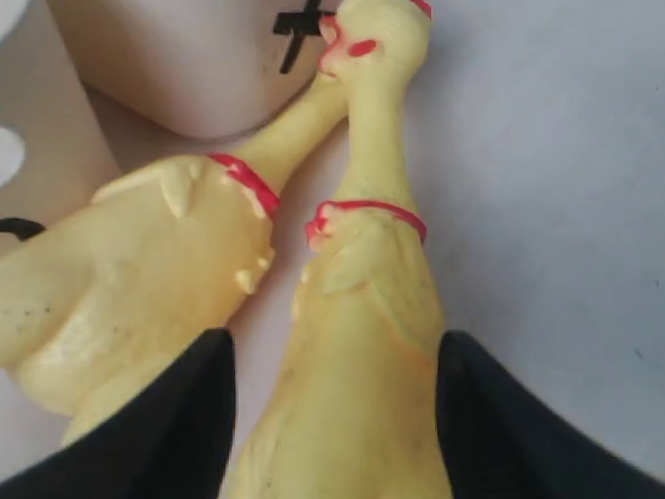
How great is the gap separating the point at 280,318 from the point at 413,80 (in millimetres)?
178

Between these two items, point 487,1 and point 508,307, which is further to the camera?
point 487,1

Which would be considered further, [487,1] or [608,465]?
[487,1]

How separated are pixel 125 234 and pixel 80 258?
0.021 meters

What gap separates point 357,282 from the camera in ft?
0.671

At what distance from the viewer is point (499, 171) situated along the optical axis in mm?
333

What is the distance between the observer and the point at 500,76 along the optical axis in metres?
0.368

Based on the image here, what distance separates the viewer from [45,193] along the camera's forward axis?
0.242m

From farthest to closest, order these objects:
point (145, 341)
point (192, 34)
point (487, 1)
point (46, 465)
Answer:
1. point (487, 1)
2. point (192, 34)
3. point (145, 341)
4. point (46, 465)

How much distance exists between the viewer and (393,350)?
189mm

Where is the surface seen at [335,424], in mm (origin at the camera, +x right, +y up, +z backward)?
(1, -48, -166)

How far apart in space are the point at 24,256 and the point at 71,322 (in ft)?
0.101

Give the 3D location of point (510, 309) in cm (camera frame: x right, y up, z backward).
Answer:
(8.6, -2.9, -29.2)

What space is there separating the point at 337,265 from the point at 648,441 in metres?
0.159

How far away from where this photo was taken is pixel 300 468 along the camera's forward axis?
0.158m

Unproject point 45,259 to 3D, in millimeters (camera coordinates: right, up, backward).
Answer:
(-105, -4, -218)

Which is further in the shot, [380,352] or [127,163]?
[127,163]

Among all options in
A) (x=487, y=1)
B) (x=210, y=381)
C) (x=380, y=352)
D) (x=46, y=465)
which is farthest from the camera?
(x=487, y=1)

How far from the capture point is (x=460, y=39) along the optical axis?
387 mm

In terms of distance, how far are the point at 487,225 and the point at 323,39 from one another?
14.8cm

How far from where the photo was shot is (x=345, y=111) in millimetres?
341

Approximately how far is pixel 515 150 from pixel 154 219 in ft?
0.678

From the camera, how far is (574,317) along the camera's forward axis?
28.9 centimetres
